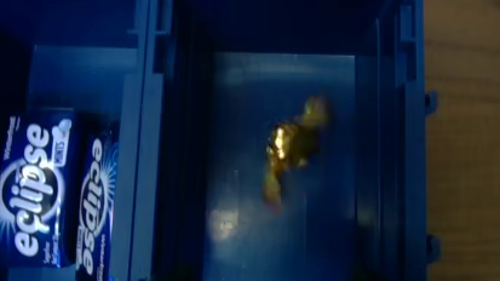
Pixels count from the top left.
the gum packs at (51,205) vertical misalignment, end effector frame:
Down by 4.1 centimeters
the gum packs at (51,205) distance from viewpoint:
18.7 centimeters
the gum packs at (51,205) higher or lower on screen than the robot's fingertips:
Higher
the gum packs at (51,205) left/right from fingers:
Left by 11.0 centimeters
